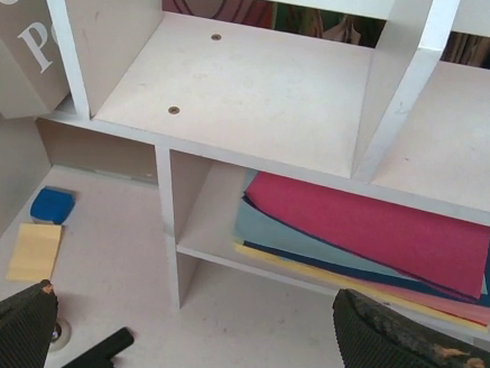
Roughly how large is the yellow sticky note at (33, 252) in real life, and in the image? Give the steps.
Real span ≈ 7.3 cm
Endpoints: (27, 281), (41, 224)
Apparent span = √((41 − 27)² + (281 − 224)²) = 59 px
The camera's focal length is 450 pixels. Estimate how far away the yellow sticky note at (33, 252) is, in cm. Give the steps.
Distance = focal length × real span ÷ apparent span = 450 × 7.3 ÷ 59 = 55.7 cm
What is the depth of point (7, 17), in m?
0.24
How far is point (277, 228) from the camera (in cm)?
38.9
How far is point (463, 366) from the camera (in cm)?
8.2
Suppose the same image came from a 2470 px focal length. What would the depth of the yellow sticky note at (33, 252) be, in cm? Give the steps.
Distance = focal length × real span ÷ apparent span = 2470 × 7.3 ÷ 59 = 305.6 cm
